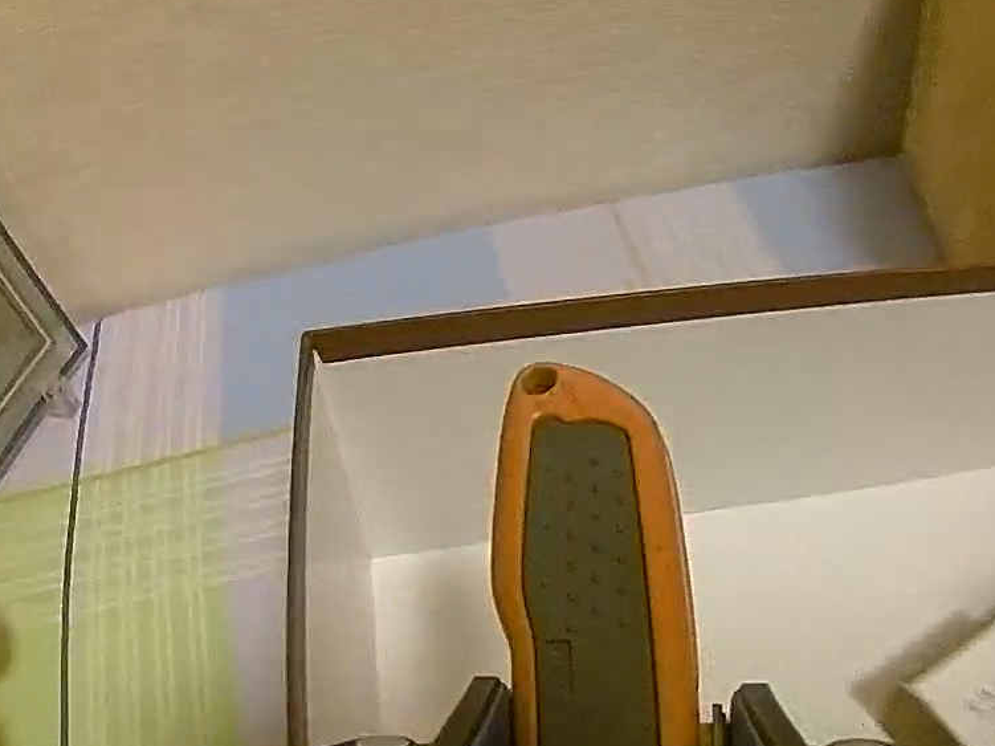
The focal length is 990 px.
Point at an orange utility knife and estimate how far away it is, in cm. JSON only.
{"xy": [588, 562], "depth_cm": 15.8}
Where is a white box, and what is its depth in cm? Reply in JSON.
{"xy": [898, 455], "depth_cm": 39.5}
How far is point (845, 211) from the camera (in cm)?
55.2
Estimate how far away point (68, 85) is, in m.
0.385
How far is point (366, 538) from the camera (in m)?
0.367
